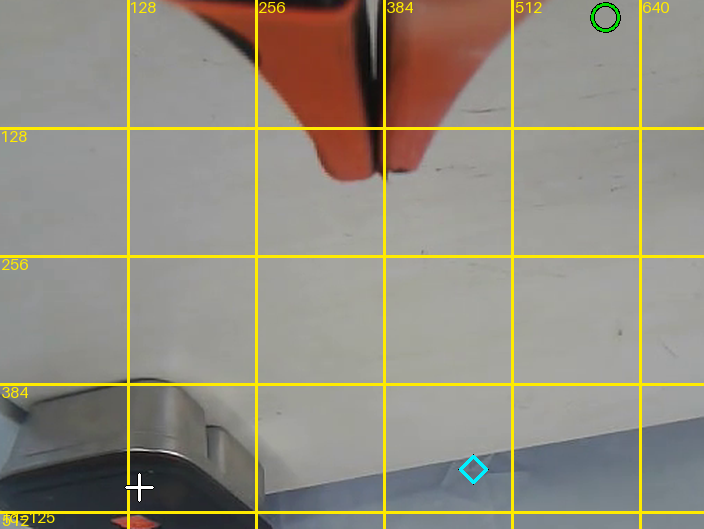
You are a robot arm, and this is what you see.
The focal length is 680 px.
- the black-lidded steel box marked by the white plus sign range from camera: 18.0 inches
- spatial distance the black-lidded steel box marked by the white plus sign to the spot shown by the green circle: 15.3 inches
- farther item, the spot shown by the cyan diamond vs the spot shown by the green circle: the spot shown by the cyan diamond
